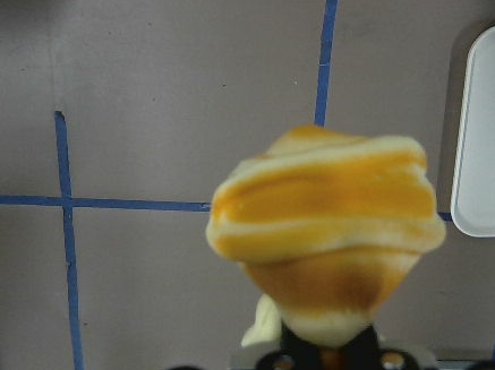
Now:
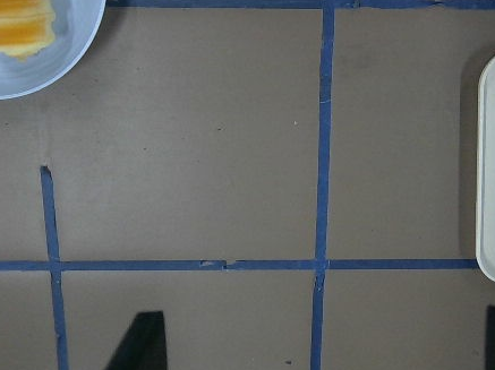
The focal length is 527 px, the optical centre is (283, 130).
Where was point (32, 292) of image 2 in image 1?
[45, 225]
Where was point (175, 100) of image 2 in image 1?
[183, 56]
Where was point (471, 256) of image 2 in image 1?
[446, 210]
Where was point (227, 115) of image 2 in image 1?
[232, 73]
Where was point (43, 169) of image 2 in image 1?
[57, 113]
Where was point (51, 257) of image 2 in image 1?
[63, 194]
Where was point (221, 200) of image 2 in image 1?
[223, 150]
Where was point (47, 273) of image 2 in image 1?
[59, 208]
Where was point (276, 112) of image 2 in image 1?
[278, 72]
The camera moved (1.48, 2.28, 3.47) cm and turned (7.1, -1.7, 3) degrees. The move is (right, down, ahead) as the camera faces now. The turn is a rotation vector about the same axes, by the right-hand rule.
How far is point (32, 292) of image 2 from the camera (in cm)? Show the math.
Match in image 1: (45, 225)
Lens distortion: small
With the camera's turn undone = (45, 225) rotated by (-7.1, 1.7, -3) degrees = (63, 305)
Parallax in x = 63 - 32 = 31 px
Pixels from centre = 63 - 283 = -220 px
Depth = (focal length * move right - pixels from centre * move ahead) / parallax = (527 * 1.48 - (-220) * 3.47) / 31 = (779.96 - (-763.4)) / 31 = 1543.36 / 31 = 49.8 cm
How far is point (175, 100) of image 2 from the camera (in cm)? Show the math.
Match in image 1: (183, 56)
Lens distortion: small
With the camera's turn undone = (183, 56) rotated by (-7.1, 1.7, -3) degrees = (198, 127)
Parallax in y = 127 - 100 = 27 px
Pixels from centre = 127 - 130 = -3 px
Depth = (focal length * move down - pixels from centre * move ahead) / parallax = (527 * 2.28 - (-3) * 3.47) / 27 = (1201.56 - (-10.41)) / 27 = 1211.97 / 27 = 44.9 cm
